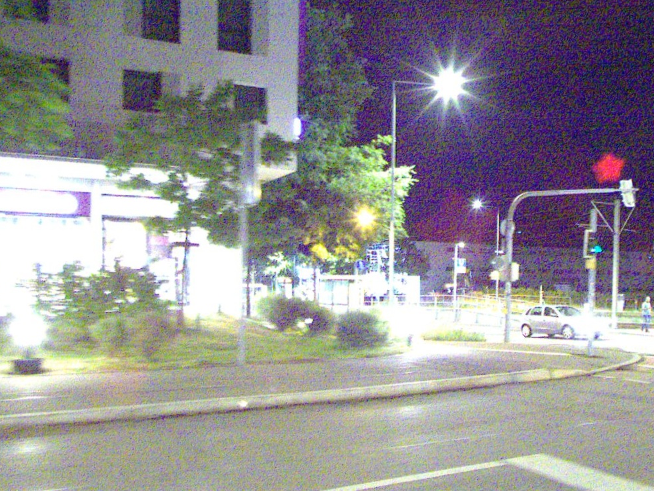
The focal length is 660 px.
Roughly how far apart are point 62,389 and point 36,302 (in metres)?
3.98

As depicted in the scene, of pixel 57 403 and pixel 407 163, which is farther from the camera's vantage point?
pixel 407 163

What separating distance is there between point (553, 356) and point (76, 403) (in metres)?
10.4

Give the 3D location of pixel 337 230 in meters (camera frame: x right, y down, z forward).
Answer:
(0.48, -0.69, 31.90)

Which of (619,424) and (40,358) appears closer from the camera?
(619,424)

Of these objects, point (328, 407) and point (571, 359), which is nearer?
point (328, 407)

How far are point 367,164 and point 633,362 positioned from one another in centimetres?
1935

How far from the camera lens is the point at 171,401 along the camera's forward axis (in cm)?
742

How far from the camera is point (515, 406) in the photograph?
8227mm

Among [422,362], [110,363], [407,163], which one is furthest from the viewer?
[407,163]

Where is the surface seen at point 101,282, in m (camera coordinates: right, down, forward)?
(-4.15, 0.66, 11.99)

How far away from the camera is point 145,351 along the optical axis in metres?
10.3

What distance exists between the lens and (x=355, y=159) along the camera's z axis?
32.3 metres

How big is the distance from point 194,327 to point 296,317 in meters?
3.90

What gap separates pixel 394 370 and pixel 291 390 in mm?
2453

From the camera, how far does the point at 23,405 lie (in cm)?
698

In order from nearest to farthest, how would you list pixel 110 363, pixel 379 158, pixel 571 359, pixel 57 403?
1. pixel 57 403
2. pixel 110 363
3. pixel 571 359
4. pixel 379 158

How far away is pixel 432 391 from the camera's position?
30.5 ft

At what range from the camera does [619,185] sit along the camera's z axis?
85.7ft

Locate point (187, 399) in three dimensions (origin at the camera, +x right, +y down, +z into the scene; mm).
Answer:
(-1633, 1738, 7556)

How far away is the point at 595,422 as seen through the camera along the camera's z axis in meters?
7.29

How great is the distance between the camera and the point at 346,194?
3014 cm

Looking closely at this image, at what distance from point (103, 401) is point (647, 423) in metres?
6.11
